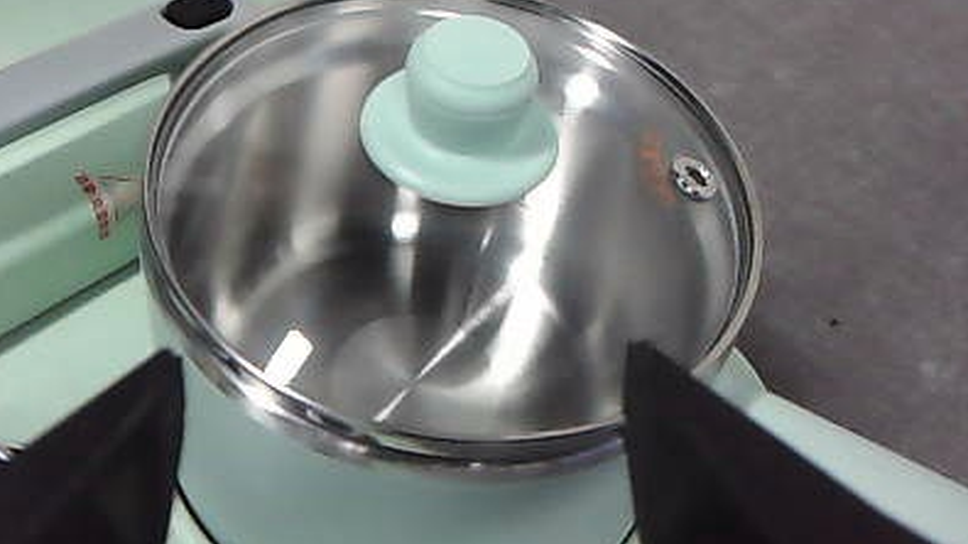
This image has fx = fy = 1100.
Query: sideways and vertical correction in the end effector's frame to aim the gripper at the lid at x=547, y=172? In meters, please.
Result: right: 0.03, down: 0.04
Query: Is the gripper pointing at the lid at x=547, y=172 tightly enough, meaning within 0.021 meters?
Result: nope
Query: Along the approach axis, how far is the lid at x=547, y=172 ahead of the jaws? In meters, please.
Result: 0.14
